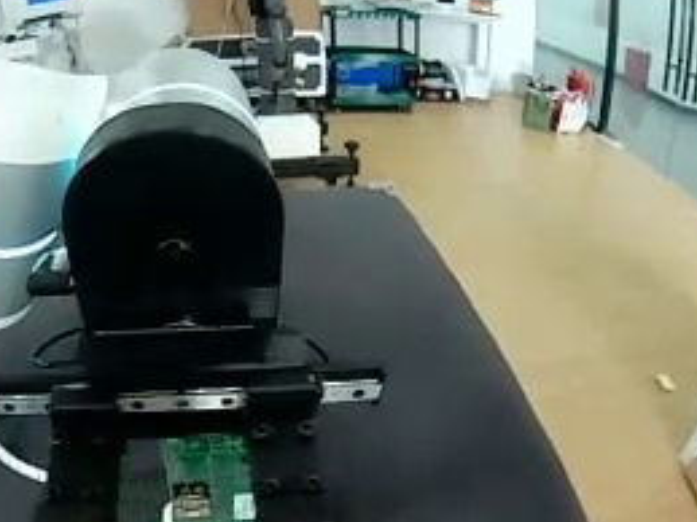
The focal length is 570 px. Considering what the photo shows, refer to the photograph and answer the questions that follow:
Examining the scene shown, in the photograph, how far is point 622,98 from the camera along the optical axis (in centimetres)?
385.1

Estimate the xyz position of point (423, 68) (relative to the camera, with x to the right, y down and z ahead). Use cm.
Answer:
(61.4, -141.2, 404.4)

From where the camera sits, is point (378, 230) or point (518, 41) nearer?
point (378, 230)

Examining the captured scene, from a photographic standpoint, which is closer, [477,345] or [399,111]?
[477,345]

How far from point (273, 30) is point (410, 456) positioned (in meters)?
2.03

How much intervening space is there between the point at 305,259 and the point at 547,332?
4.469 ft

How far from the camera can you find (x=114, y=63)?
11.482 feet

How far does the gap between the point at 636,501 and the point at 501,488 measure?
1.12 m

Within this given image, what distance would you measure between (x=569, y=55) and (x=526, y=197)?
7.214ft

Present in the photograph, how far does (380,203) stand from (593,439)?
1.03 metres

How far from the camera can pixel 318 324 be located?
0.55m

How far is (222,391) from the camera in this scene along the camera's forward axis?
16.1 centimetres

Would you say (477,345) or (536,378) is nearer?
(477,345)

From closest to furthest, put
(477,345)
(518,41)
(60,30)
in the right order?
(477,345) → (60,30) → (518,41)

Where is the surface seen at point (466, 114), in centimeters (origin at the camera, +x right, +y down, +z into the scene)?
(87.3, -103.1, 389.6)

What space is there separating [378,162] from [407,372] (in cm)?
252.2

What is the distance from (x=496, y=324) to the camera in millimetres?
1812

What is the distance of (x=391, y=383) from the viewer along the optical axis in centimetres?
48.3

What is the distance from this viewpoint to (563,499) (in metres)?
0.38

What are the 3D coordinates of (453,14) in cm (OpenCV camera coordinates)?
(88.2, -183.8, 398.2)

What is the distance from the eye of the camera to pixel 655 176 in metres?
3.26

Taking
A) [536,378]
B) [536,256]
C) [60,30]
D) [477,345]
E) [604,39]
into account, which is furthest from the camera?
[604,39]

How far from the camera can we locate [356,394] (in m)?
0.19
